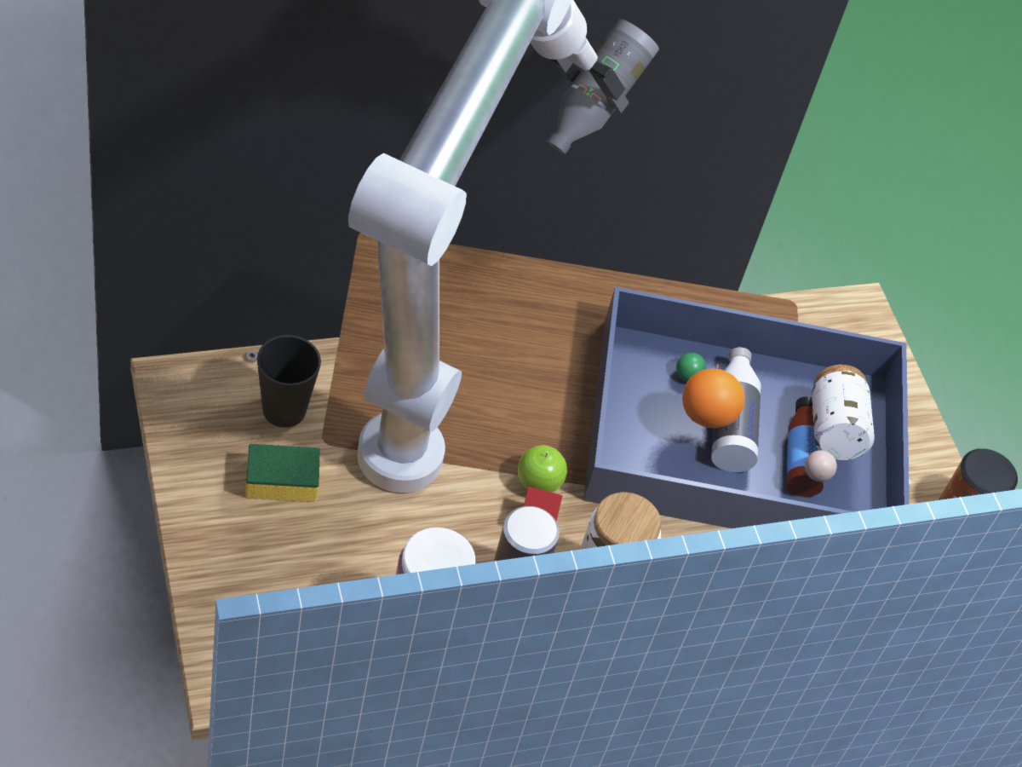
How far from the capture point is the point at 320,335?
3003 millimetres

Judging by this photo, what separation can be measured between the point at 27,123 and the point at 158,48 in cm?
119.1

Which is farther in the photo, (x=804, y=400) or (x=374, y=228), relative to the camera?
(x=804, y=400)

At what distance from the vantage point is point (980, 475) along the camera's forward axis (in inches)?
91.78

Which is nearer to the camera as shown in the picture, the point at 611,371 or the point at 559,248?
the point at 611,371

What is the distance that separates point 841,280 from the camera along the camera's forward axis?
11.822ft

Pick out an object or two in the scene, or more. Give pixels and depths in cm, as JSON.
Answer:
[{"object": "jar", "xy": [842, 412], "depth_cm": 234.2}]

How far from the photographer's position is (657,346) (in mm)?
2522

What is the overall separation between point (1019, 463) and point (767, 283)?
0.578m

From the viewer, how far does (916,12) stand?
414.2 centimetres

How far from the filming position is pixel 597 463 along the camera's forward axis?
7.533 feet

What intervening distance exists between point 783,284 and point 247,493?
1589 mm

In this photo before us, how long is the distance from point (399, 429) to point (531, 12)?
0.522 metres

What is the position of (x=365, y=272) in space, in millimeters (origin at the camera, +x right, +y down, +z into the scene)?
(-197, -151, 2527)

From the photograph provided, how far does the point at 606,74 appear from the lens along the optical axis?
7.597 feet

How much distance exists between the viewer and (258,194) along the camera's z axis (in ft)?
8.866

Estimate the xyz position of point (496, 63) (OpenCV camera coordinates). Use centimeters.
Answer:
(-1.5, -34.5, 200.4)
